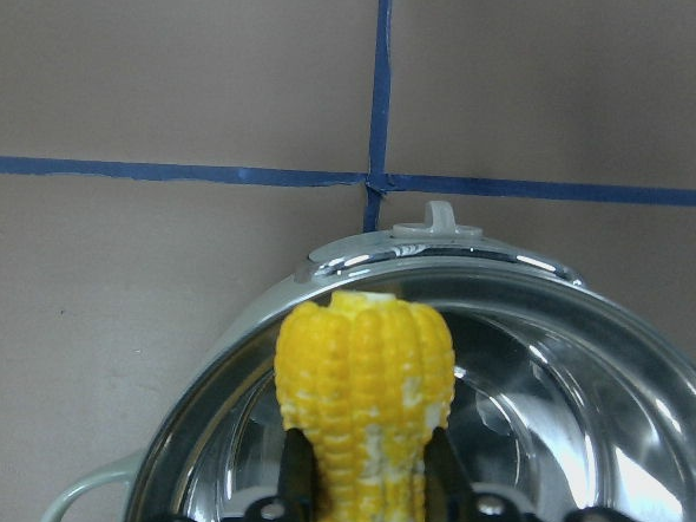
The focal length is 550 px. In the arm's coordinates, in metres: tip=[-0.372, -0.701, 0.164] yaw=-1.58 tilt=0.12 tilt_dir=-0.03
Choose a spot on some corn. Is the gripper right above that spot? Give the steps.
Corn: pixel (366, 371)
Spot straight below the gripper: (364, 461)
Offset right in the image ≈ 0.000 m
Offset up in the image ≈ 0.029 m
Image right, in the arm's axes = (cos(yaw), sin(yaw)) = (cos(-1.58), sin(-1.58)) = (-0.009, -1.000)
Image up, in the arm's axes = (-sin(yaw), cos(yaw)) = (1.000, -0.009)
Move = offset right · image right + offset up · image up = 0.000 · (-0.009, -1.000) + 0.029 · (1.000, -0.009) = (0.029, 0.000) m
New position = tip + move = (-0.372, -0.701) + (0.029, 0.000) = (-0.343, -0.701) m
Length of the move = √(0.029² + 0.000²) = 0.029 m
Lined up (within 0.02 m)? 0.029 ≥ 0.02, so no
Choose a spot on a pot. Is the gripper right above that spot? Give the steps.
Pot: pixel (437, 258)
Spot straight below the gripper: (364, 461)
Offset right in the image ≈ 0.029 m
Offset up in the image ≈ 0.060 m
Image right, in the arm's axes = (cos(yaw), sin(yaw)) = (cos(-1.58), sin(-1.58)) = (-0.009, -1.000)
Image up, in the arm's axes = (-sin(yaw), cos(yaw)) = (1.000, -0.009)
Move = offset right · image right + offset up · image up = 0.029 · (-0.009, -1.000) + 0.060 · (1.000, -0.009) = (0.060, -0.030) m
New position = tip + move = (-0.372, -0.701) + (0.060, -0.030) = (-0.312, -0.731) m
Length of the move = √(0.060² + (-0.030)²) = 0.067 m
Lined up (within 0.02 m)? 0.067 ≥ 0.02, so no
